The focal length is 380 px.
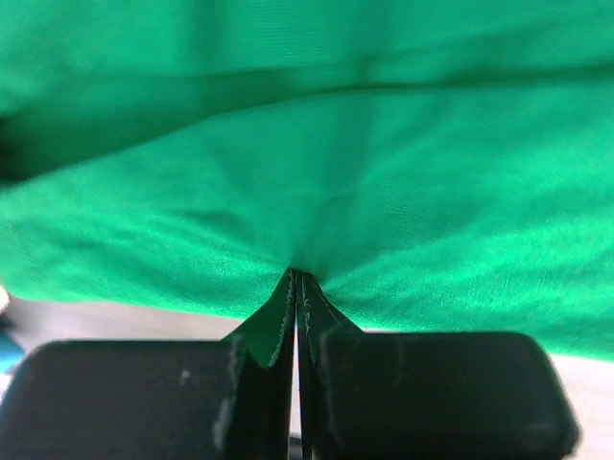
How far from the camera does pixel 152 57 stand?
0.104m

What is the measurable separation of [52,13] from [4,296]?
0.188 m

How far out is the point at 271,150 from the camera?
0.377 feet

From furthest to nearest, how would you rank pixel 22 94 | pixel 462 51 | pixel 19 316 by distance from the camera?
pixel 19 316
pixel 22 94
pixel 462 51

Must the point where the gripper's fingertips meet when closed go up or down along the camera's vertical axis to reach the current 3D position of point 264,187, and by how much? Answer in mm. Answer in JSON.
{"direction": "up", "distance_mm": 33}

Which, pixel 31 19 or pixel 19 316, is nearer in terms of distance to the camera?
pixel 31 19

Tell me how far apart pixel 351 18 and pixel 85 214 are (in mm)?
116

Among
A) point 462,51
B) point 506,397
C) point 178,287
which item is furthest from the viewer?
point 178,287

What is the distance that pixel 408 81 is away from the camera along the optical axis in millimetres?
100

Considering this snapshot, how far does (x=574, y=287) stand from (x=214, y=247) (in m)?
0.124

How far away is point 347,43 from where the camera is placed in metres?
0.095

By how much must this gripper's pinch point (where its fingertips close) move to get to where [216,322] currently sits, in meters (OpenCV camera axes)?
(-0.043, 0.028, 0.042)

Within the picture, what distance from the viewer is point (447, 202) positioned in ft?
0.389

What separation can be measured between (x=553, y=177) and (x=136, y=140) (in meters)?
0.127

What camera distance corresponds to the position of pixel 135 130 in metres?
0.121

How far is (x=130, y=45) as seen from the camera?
102 mm

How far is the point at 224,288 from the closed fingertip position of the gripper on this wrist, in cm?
3.2

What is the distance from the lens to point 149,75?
10.8 cm

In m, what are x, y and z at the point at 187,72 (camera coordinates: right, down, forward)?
(-0.034, -0.045, 0.106)

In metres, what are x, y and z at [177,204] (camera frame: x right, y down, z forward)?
(-0.044, -0.009, 0.128)

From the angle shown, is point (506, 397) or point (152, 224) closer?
point (506, 397)

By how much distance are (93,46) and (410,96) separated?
89 millimetres

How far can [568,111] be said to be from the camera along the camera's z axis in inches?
3.74

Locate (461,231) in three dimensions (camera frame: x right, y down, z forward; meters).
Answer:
(0.050, 0.000, 0.121)

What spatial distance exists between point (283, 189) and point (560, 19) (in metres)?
0.084

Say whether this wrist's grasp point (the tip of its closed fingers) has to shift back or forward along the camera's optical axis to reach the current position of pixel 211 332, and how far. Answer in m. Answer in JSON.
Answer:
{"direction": "forward", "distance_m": 0.050}

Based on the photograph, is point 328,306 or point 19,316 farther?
point 19,316
